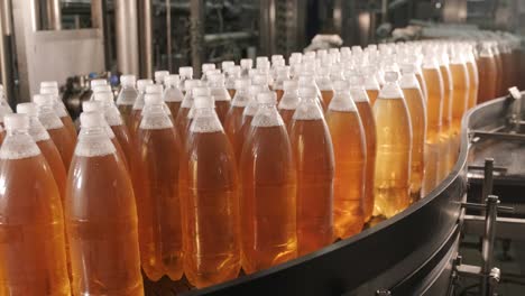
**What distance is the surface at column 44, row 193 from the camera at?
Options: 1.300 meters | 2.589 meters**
1.300 meters

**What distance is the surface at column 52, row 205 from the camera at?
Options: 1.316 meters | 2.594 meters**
1.316 meters

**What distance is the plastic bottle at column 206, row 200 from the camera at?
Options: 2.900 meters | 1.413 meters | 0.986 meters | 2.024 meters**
1.413 meters

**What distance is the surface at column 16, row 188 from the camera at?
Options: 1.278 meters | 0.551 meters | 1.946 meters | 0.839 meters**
1.278 meters

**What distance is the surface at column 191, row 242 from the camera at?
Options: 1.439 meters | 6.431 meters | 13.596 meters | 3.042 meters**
1.439 meters

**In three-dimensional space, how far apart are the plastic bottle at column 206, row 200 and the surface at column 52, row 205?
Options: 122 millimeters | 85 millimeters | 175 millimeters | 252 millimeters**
252 millimeters

